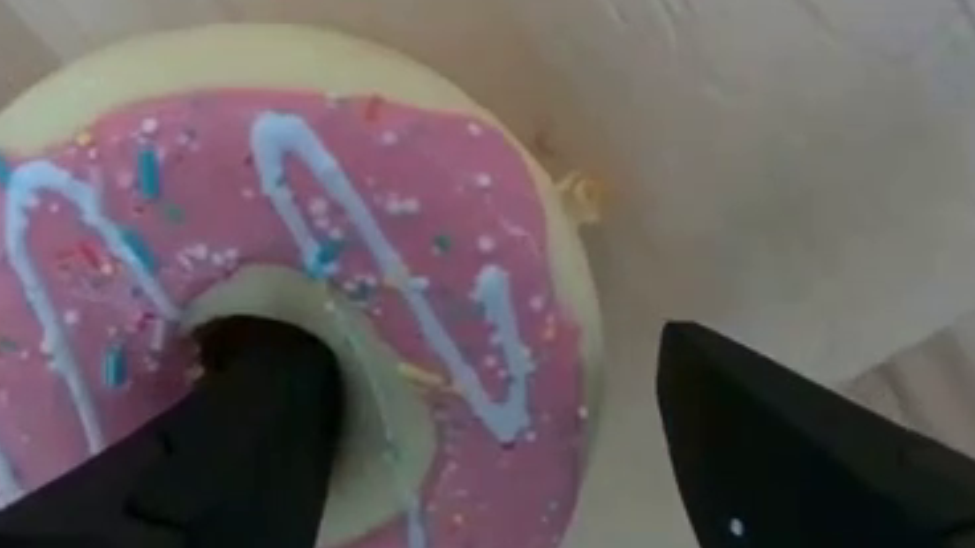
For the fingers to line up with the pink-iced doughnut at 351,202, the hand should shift 0.017 m left.
